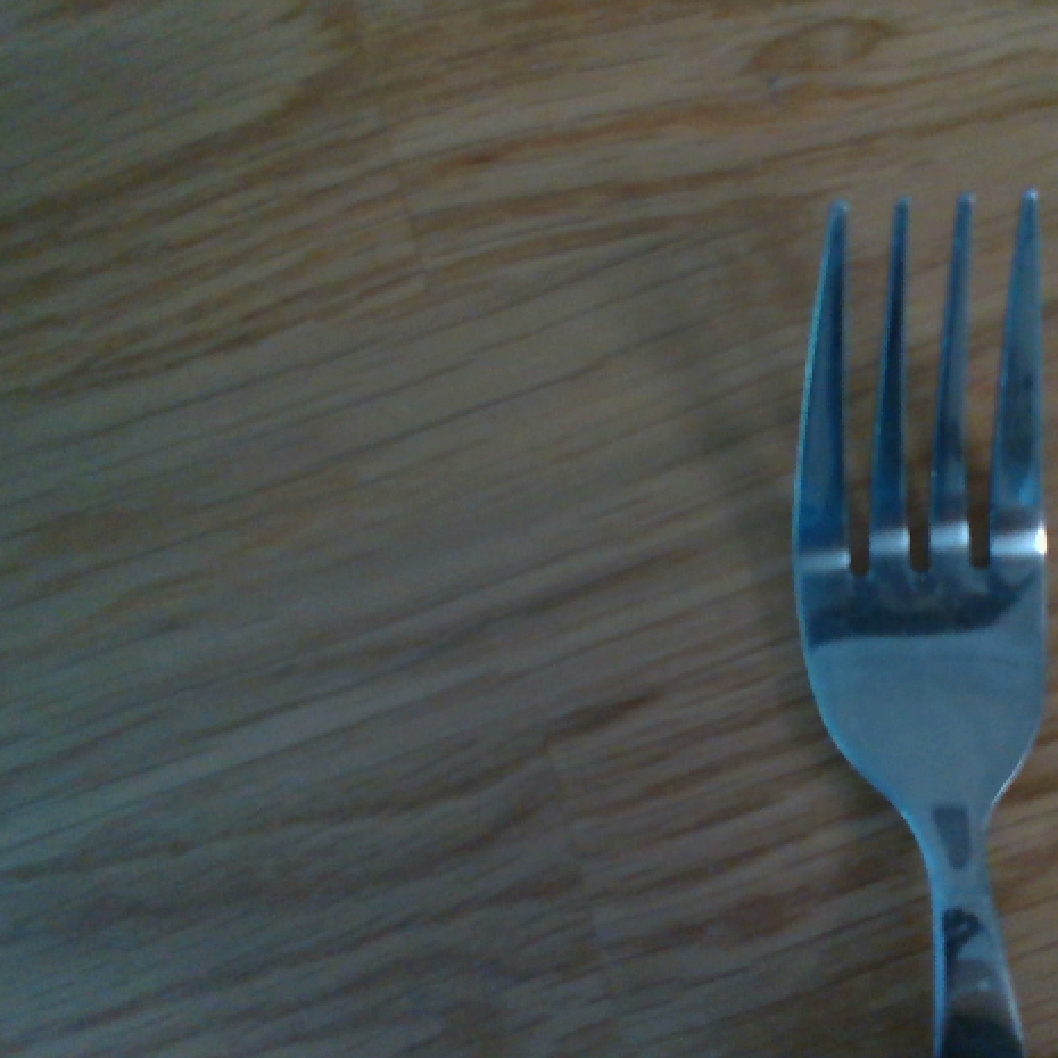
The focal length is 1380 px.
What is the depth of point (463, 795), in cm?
15.6
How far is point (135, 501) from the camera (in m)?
0.162
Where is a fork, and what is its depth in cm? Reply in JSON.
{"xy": [924, 651], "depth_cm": 15.2}
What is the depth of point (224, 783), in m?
0.158
